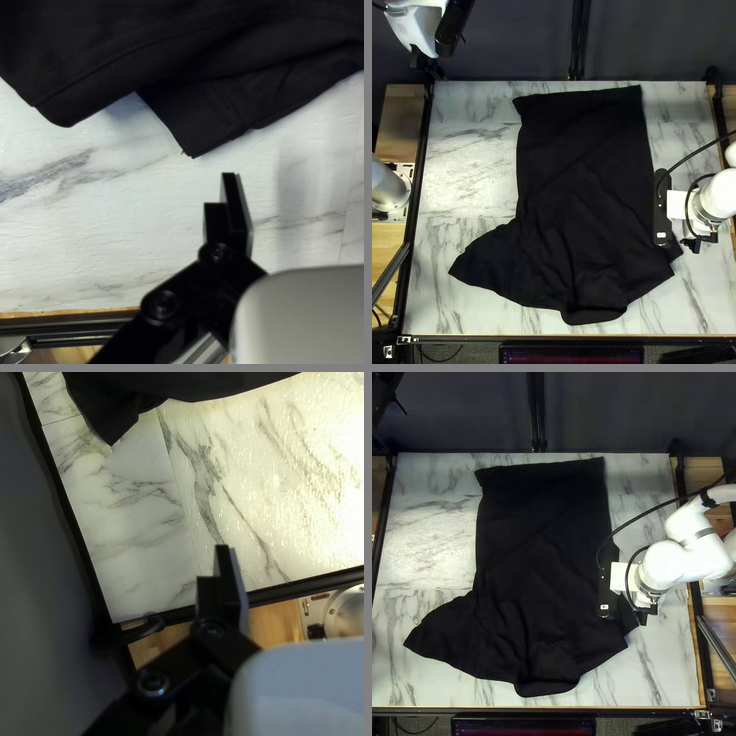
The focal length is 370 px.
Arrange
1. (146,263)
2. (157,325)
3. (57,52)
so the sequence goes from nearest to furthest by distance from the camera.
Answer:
(157,325) < (57,52) < (146,263)

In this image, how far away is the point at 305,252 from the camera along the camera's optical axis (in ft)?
0.969

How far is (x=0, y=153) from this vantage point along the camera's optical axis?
246mm

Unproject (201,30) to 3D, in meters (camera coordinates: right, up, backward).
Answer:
(0.009, 0.069, -0.168)

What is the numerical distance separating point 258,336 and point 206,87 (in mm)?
171

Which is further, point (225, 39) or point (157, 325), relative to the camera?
point (225, 39)

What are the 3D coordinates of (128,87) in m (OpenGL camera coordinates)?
(-0.024, 0.043, -0.170)

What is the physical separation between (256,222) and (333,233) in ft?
0.203

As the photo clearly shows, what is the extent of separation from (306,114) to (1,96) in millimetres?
186

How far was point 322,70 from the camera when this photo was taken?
0.208 metres

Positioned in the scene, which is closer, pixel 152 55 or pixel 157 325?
pixel 157 325

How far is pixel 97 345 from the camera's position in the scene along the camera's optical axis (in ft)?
1.155

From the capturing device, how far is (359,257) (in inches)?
11.73

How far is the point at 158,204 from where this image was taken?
10.59 inches

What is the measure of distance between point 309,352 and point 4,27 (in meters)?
0.160

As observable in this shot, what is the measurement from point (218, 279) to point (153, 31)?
4.47 inches

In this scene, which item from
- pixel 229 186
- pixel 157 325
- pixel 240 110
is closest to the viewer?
pixel 157 325

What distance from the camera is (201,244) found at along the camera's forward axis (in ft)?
0.953

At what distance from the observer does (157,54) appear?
0.540 feet

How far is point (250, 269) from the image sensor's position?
97 millimetres

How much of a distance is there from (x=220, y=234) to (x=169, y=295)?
0.029 metres

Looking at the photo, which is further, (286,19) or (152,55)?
(286,19)

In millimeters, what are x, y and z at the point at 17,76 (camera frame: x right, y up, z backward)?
(-70, 45, -159)
